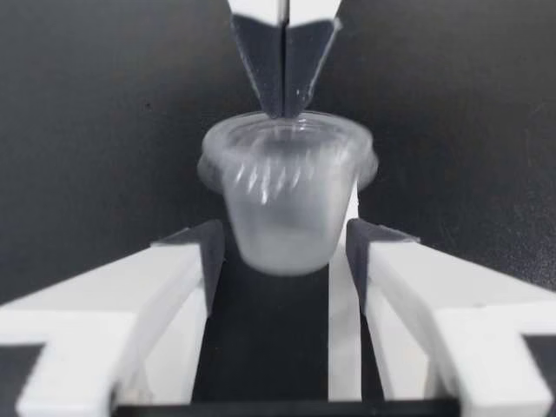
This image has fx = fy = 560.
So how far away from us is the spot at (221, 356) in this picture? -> 14.8 cm
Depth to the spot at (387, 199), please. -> 16.6 cm
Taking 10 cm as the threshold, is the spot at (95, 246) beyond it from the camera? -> yes
